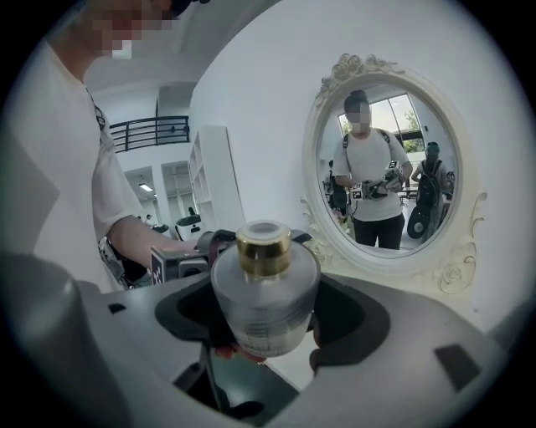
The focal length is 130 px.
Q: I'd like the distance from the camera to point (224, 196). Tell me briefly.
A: The camera's distance to point (224, 196) comes out to 100 centimetres.
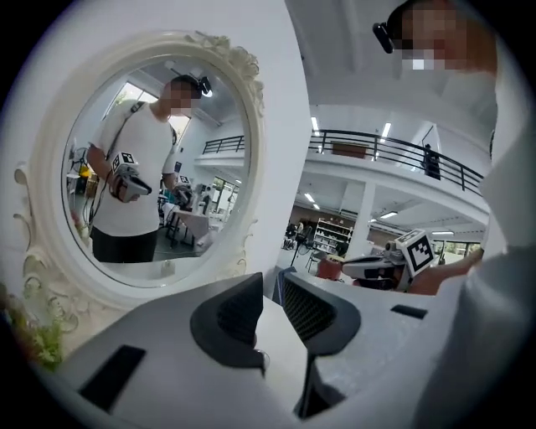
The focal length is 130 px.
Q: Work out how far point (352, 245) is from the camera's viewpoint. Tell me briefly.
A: The camera sees point (352, 245) at a depth of 207 centimetres.
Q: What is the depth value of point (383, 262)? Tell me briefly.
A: Point (383, 262) has a depth from the camera of 20 centimetres.
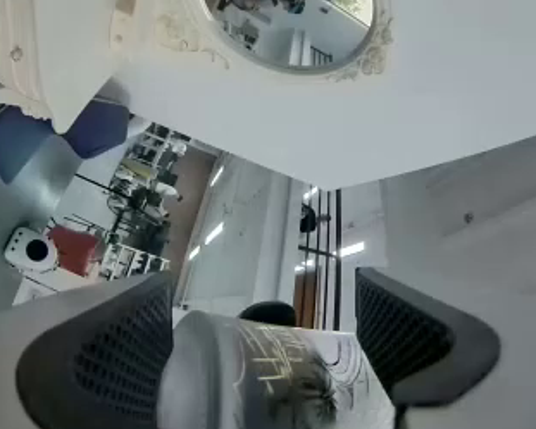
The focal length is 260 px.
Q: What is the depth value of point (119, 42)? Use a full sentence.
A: Relative to the camera, point (119, 42) sits at a depth of 62 centimetres.
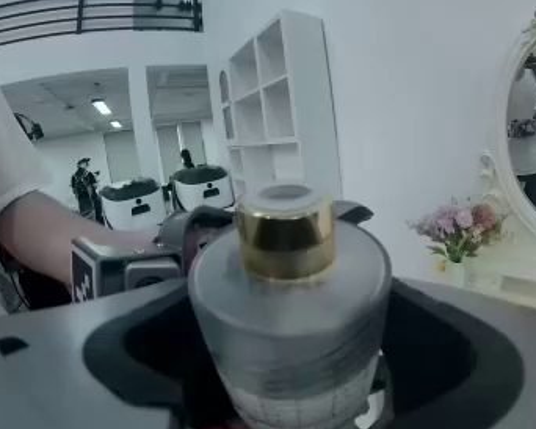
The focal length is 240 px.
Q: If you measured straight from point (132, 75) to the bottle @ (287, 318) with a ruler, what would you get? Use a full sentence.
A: The actual distance between point (132, 75) and the bottle @ (287, 318) is close to 305 centimetres.
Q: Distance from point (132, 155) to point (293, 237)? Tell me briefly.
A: The straight-line distance between point (293, 237) and point (132, 155) is 626 centimetres.
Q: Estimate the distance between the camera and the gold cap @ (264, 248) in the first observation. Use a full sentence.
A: The camera's distance to the gold cap @ (264, 248) in the first observation comes out to 6 centimetres.
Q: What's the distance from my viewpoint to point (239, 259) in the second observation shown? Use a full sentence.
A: Seen from the camera, point (239, 259) in the second observation shown lies at a depth of 45 centimetres.
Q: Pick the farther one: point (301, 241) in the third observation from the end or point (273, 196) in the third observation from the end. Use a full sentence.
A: Checking point (301, 241) in the third observation from the end against point (273, 196) in the third observation from the end, the farther from the camera turns out to be point (301, 241) in the third observation from the end.
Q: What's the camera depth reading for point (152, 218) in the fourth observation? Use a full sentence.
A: Point (152, 218) in the fourth observation sits 203 centimetres from the camera.
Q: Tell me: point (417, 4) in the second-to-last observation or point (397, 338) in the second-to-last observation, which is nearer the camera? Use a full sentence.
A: Weighing point (417, 4) in the second-to-last observation against point (397, 338) in the second-to-last observation for camera distance, the nearer is point (397, 338) in the second-to-last observation.
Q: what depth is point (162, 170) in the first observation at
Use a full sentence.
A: Looking through the camera, point (162, 170) in the first observation is about 216 centimetres away.
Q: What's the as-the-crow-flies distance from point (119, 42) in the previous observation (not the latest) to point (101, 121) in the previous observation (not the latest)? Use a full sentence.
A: Taking depth into account, point (119, 42) in the previous observation (not the latest) and point (101, 121) in the previous observation (not the latest) are 52 centimetres apart.
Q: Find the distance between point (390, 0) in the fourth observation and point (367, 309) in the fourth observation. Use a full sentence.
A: A straight line from point (390, 0) in the fourth observation to point (367, 309) in the fourth observation would be 107 centimetres long.
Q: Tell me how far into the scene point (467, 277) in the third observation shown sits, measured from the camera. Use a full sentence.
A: Looking through the camera, point (467, 277) in the third observation shown is about 356 centimetres away.
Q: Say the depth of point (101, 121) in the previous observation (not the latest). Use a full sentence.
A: Point (101, 121) in the previous observation (not the latest) has a depth from the camera of 102 centimetres.
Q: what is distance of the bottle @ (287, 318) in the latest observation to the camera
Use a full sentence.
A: The bottle @ (287, 318) in the latest observation appears at a camera distance of 7 centimetres.
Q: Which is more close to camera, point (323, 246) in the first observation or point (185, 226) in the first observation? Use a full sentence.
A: Checking point (323, 246) in the first observation against point (185, 226) in the first observation, the one with less depth is point (323, 246) in the first observation.
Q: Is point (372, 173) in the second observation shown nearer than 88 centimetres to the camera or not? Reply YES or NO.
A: NO
